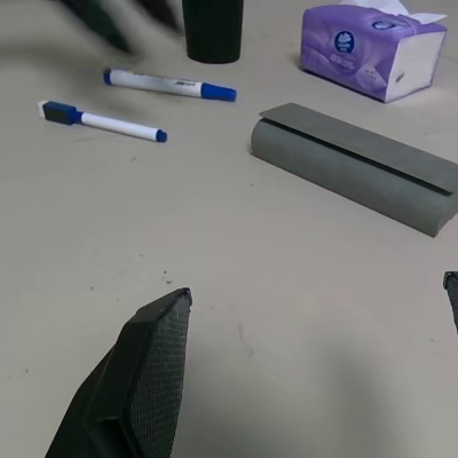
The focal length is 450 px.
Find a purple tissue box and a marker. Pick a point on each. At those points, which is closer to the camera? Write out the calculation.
Purple tissue box: pixel (374, 52), depth: about 43.7 cm
Marker: pixel (54, 111), depth: about 36.6 cm
Compare the depths: 36.6 < 43.7
Closer to the camera: marker
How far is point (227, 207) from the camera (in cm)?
29.7
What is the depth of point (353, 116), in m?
0.43
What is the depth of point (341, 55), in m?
0.47
